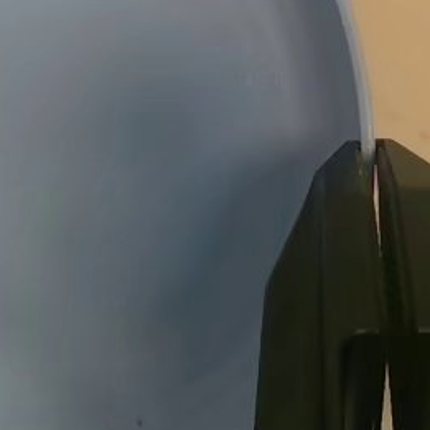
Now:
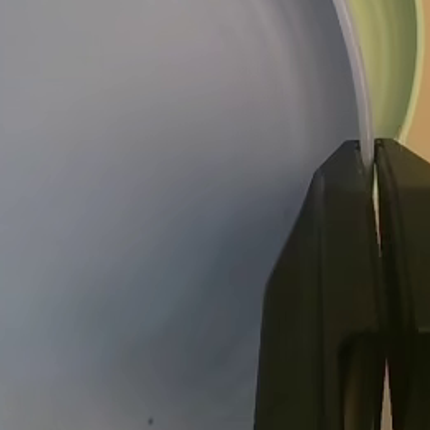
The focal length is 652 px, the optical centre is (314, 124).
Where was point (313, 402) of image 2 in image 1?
on the gripper
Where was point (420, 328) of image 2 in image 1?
on the gripper
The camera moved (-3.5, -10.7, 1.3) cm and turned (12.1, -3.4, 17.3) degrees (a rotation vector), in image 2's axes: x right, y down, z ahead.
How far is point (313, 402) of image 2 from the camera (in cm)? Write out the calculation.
Same point in image 1: it moves with the camera, so can't triangulate
Depth ≈ 7.4 cm
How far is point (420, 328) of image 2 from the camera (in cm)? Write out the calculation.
Same point in image 1: it moves with the camera, so can't triangulate
Depth ≈ 8.1 cm
